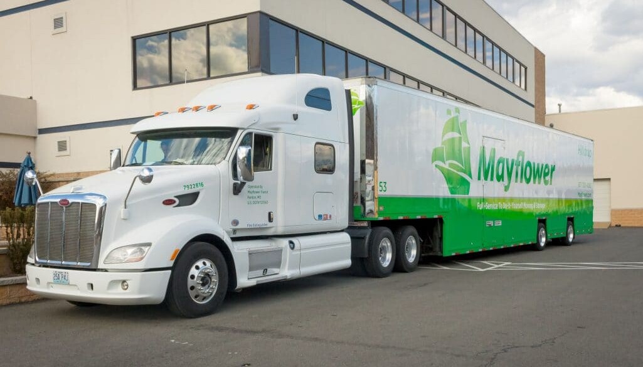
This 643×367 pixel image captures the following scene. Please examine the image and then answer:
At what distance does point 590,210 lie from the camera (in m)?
23.8

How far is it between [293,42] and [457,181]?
660 centimetres

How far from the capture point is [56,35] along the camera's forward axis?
2094 centimetres

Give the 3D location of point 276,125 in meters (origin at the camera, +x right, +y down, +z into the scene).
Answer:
(-0.68, -0.88, 9.95)

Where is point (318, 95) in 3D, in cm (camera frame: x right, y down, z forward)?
(-4, -149, 1112)

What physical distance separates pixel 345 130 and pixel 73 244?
5.31 meters

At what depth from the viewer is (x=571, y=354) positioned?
6250mm

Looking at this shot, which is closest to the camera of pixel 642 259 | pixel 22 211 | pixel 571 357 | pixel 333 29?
pixel 571 357

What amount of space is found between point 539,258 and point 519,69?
24.6 meters

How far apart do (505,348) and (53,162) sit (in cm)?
1786

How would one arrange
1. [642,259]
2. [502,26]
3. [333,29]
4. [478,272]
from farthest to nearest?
[502,26] → [333,29] → [642,259] → [478,272]

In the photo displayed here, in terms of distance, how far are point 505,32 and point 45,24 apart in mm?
24641

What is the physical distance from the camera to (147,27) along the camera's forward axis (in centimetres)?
1905

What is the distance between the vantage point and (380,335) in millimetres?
7129

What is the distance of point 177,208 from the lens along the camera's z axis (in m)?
8.41

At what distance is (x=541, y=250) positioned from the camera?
19.4 metres

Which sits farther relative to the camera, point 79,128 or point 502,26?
point 502,26

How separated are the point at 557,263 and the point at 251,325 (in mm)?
9703

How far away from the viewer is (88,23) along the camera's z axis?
66.4 ft

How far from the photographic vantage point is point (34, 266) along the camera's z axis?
331 inches

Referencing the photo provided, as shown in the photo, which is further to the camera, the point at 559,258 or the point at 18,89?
the point at 18,89

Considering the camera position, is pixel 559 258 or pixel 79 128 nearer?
pixel 559 258

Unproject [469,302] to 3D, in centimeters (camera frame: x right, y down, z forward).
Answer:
(212, 170, 937)
